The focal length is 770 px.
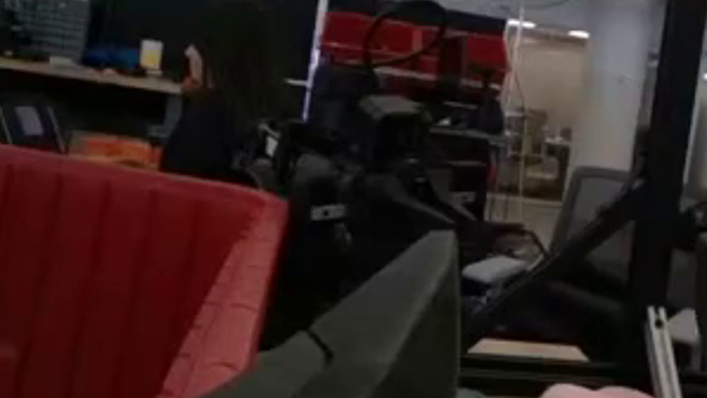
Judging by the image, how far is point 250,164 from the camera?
104.7 cm

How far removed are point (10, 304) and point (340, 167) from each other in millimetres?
263

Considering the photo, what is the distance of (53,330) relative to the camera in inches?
25.11

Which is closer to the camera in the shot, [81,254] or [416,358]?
[416,358]

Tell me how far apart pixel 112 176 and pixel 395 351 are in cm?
58.6

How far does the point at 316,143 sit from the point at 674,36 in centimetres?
38.7

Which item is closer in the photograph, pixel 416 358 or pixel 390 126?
pixel 416 358

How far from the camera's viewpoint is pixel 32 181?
0.620m

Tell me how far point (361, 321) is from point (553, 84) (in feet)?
18.322

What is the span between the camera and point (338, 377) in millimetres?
68

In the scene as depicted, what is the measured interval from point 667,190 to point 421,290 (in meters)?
0.759

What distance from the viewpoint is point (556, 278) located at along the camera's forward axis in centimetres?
78.4

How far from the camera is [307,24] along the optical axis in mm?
4676

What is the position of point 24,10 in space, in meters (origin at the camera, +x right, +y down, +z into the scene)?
(-1.734, -1.030, 4.491)

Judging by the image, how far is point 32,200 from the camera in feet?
2.041

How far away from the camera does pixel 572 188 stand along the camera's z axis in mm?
2347

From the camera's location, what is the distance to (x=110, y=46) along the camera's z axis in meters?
4.590

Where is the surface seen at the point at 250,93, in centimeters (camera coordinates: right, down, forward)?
(-23.5, -25.4, 189.8)

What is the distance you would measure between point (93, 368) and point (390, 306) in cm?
60.5

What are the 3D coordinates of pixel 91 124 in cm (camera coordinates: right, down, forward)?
(-138.8, -41.9, 451.2)
